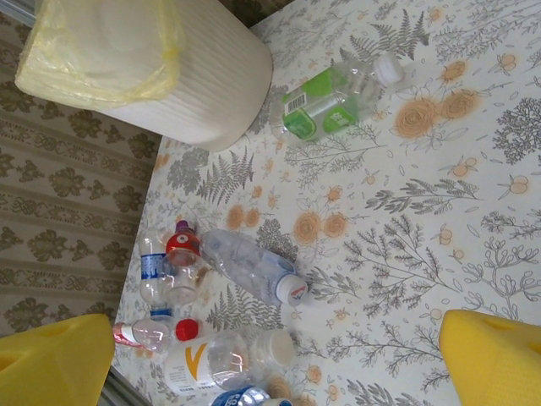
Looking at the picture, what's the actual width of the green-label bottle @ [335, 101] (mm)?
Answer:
My estimate is 69 mm.
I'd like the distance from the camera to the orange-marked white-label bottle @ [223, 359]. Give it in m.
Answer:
0.367 m, roughly.
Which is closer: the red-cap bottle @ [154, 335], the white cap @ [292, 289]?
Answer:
The white cap is nearer.
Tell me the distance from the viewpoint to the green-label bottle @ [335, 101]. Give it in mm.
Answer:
Depth: 356 mm.
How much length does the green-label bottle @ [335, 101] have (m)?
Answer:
around 0.158 m
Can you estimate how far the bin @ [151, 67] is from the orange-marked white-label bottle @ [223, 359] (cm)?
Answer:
I'd say 35.8 cm.
